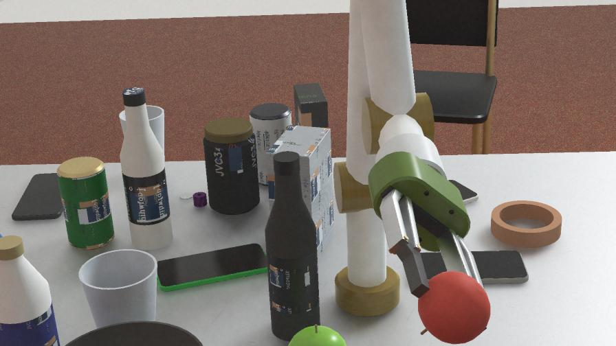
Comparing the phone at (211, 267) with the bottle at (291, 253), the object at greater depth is the phone.
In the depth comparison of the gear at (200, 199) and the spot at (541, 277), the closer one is the spot at (541, 277).
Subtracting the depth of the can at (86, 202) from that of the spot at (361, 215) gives -0.6 feet.
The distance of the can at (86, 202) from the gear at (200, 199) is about 0.7 feet.
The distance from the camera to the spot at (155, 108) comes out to 5.1 feet.
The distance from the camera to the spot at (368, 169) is 3.6 feet.
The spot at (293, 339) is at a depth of 3.4 feet.
